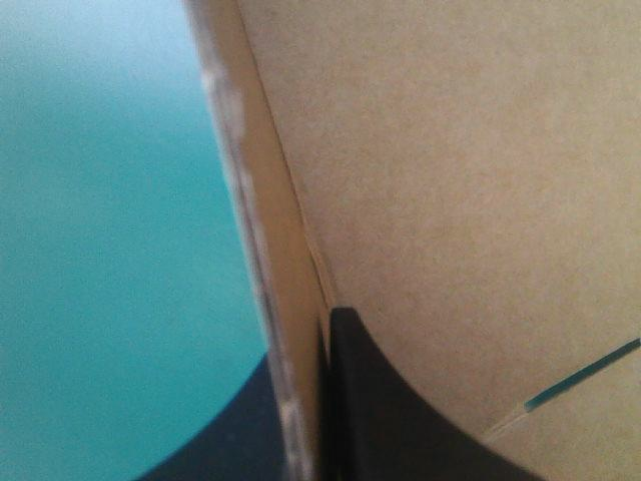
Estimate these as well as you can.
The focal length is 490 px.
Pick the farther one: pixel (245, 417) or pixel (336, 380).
Pixel (336, 380).

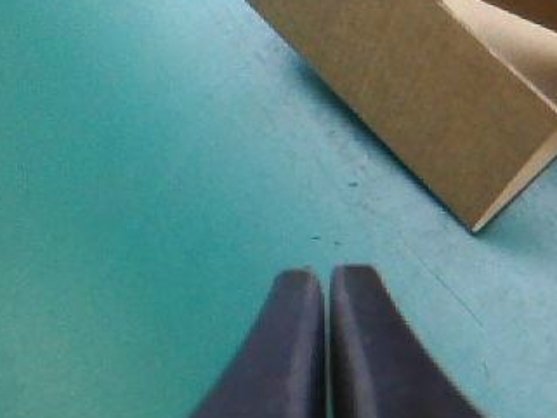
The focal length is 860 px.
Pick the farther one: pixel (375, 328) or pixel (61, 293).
Pixel (61, 293).

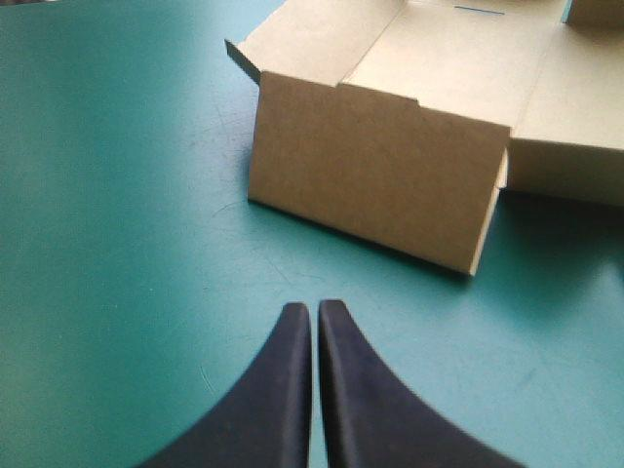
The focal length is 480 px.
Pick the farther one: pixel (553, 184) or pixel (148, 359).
Pixel (553, 184).

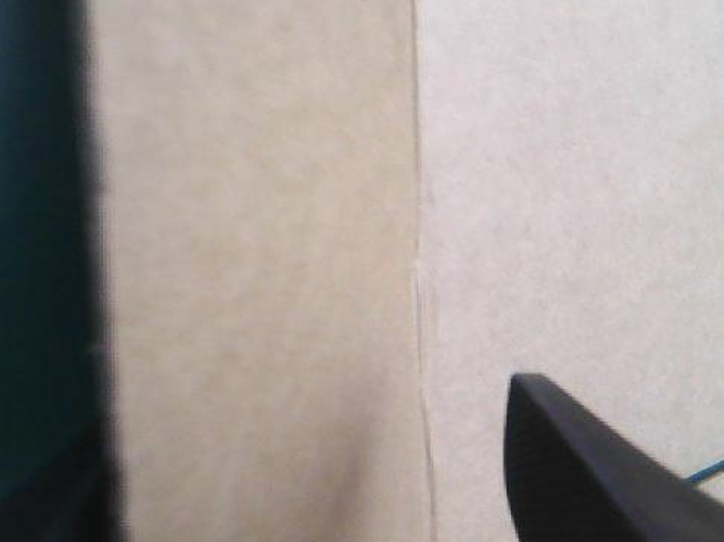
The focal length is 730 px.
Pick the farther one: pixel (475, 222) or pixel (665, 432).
Pixel (665, 432).

